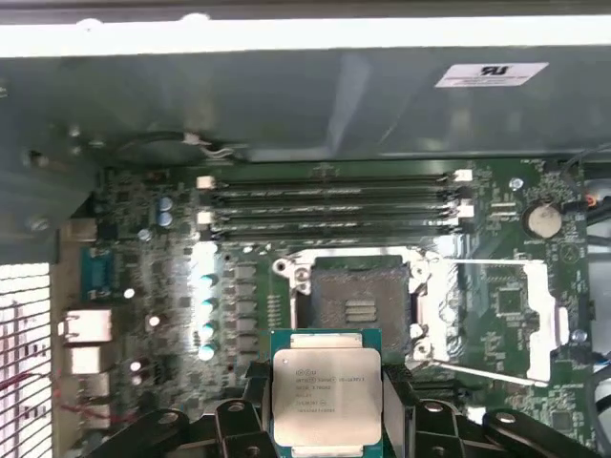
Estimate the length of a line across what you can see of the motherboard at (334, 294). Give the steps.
True size ≈ 30.5 cm
Opposite edges: (81, 286), (589, 303)
Size in pixels = √((589 − 81)² + (303 − 286)²) = 508 px
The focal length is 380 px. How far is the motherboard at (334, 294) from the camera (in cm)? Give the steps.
Distance from the camera = focal length × true size / size in pixels = 380 × 30.5 / 508 = 22.8 cm
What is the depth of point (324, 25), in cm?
8.3
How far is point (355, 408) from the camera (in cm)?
14.3
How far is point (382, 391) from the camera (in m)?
0.145
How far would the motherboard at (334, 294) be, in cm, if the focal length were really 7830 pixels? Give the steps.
Distance from the camera = focal length × true size / size in pixels = 7830 × 30.5 / 508 = 470.1 cm
